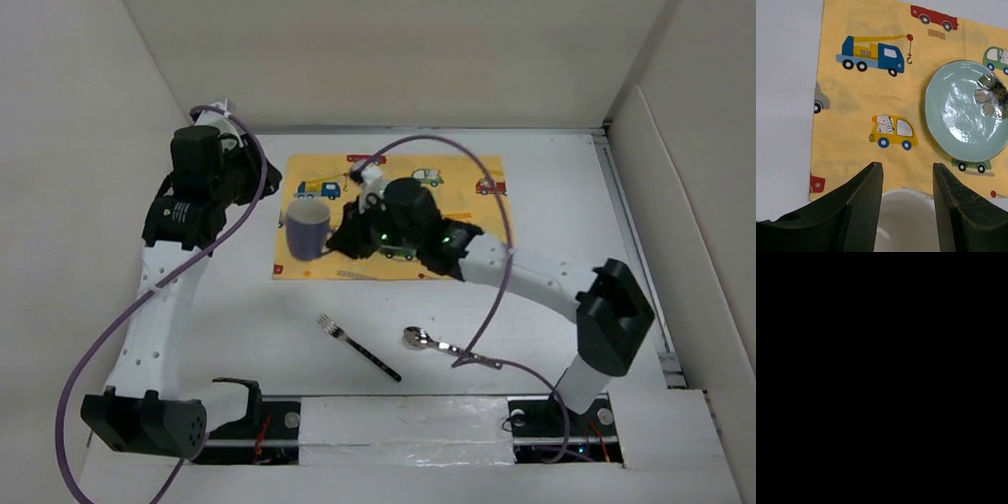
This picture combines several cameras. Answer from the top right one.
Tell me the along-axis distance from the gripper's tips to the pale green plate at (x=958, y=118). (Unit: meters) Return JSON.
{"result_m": 0.266}
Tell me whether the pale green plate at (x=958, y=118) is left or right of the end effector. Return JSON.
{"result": "right"}
